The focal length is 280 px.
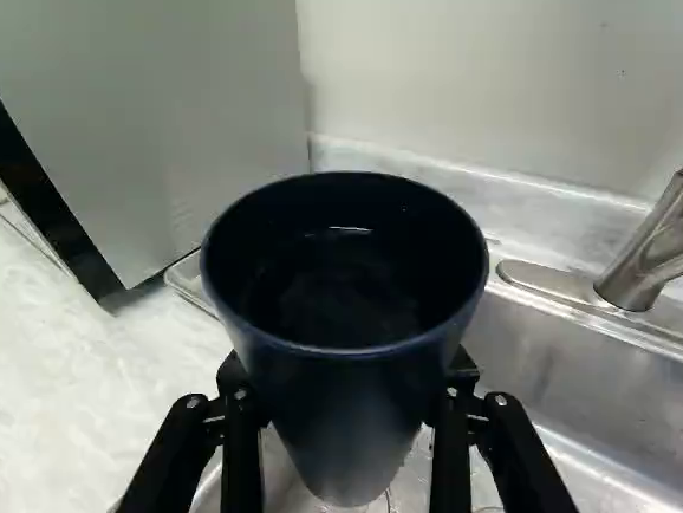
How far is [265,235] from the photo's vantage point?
11.9cm

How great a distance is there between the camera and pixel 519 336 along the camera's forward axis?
36.0 cm

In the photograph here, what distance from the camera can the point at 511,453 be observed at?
3.78 inches

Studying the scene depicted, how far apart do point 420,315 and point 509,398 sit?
0.050 meters

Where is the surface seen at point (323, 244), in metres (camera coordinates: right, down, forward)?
(-0.009, -0.006, 0.135)

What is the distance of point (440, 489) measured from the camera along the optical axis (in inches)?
3.28

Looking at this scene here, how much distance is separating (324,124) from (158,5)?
31.0cm

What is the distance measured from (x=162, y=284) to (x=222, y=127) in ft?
0.701

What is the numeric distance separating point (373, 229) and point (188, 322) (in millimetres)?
282

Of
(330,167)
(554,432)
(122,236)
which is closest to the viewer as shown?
(122,236)

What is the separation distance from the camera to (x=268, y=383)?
0.262ft

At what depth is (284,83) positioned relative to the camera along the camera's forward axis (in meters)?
0.411

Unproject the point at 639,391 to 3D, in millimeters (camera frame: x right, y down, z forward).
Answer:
(348, 158, 308)

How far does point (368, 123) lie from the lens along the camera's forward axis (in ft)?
1.615

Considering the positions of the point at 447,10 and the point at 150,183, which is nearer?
the point at 150,183

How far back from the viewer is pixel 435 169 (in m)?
0.446
